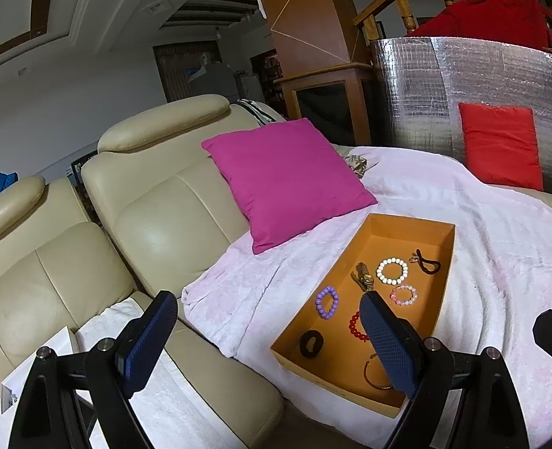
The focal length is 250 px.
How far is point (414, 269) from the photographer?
1.348 ft

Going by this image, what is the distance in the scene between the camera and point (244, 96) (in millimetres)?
4340

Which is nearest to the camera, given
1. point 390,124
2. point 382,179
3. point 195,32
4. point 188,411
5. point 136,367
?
point 136,367

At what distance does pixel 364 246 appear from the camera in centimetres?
51.3

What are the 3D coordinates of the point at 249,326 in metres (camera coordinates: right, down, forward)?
(-0.048, 0.194, 0.435)

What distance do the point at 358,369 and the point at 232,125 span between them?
0.897 metres

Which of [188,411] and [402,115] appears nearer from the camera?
[188,411]

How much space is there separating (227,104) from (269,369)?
35.79 inches

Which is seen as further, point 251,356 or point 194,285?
point 194,285

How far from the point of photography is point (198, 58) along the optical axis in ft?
12.833

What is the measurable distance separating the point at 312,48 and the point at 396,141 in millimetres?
632

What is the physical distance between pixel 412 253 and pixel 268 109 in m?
0.957

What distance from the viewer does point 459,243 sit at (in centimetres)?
43.1

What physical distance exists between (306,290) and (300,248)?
0.139 meters

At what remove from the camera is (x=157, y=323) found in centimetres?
8.7

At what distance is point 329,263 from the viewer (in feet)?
1.666

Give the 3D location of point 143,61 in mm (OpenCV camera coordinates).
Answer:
(-2333, -2922, 3169)

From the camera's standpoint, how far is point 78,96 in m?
2.490

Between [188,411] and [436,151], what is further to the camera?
[436,151]

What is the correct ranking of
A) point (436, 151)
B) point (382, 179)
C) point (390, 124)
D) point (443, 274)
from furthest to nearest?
point (390, 124) → point (436, 151) → point (382, 179) → point (443, 274)

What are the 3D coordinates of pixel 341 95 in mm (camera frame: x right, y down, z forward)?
(302, -589, 980)

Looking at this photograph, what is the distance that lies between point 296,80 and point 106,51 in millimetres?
4005

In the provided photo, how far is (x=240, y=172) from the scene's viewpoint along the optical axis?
2.070 ft
